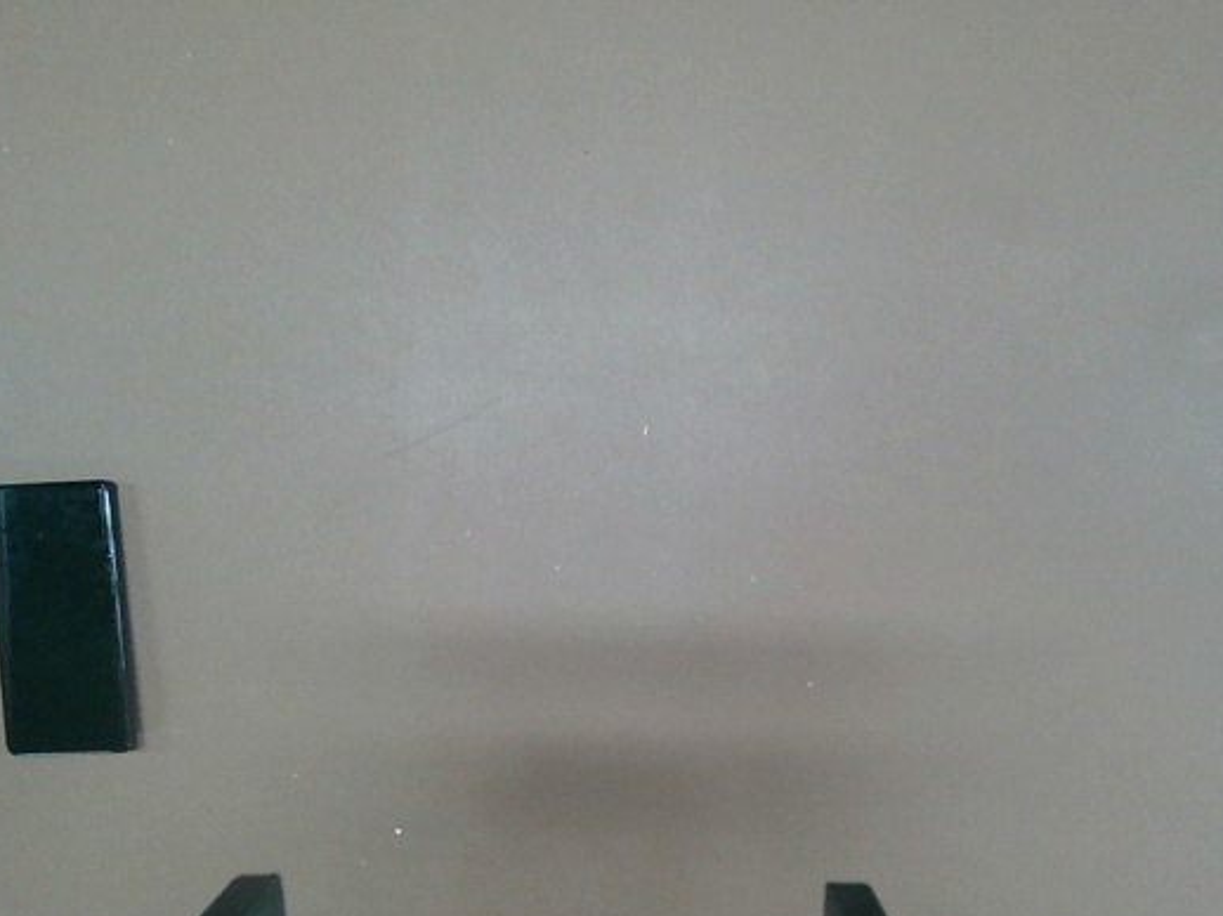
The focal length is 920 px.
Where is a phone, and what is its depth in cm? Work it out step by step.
Location: (55, 532)
Edges: (49, 485), (73, 748)
Apparent size = √((73 - 49)² + (748 - 485)²) = 264 px
True size ≈ 15.3 cm
Depth = focal length · true size / apparent size = 920 · 15.3 / 264 = 53.3 cm
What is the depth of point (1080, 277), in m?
0.517
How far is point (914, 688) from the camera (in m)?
0.539
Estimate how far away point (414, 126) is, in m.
0.502
